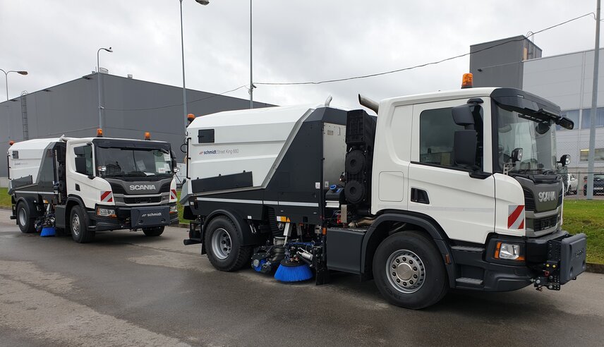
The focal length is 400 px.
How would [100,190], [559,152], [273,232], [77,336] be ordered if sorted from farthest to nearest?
1. [100,190]
2. [273,232]
3. [559,152]
4. [77,336]

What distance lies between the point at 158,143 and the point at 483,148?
8.95 m

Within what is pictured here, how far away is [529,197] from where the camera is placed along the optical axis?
4.23 metres

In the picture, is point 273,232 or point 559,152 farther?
point 273,232

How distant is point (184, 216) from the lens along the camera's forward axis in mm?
8195

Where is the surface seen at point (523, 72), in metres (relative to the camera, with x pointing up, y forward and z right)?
(9.11, 36.19, 20.11)

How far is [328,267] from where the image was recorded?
5727mm

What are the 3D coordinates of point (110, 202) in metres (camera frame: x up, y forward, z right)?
(-0.70, 9.72, -4.66)

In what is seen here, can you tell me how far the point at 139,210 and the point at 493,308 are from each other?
322 inches

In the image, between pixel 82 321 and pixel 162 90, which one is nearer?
pixel 82 321

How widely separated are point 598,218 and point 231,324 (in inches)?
340

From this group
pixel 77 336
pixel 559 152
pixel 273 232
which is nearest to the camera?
pixel 77 336

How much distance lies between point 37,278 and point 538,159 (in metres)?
7.93

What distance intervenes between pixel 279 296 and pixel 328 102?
9.65 ft

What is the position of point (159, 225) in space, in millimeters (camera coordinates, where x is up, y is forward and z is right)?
(-1339, 10312, -3690)

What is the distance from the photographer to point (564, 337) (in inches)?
165

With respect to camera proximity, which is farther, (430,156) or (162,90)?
(162,90)

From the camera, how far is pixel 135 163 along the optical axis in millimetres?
10398

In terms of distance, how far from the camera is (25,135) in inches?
1763

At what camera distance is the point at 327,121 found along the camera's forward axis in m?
5.94

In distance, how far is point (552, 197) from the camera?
466cm

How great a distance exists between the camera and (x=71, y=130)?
38219 millimetres

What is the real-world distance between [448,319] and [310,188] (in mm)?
2517
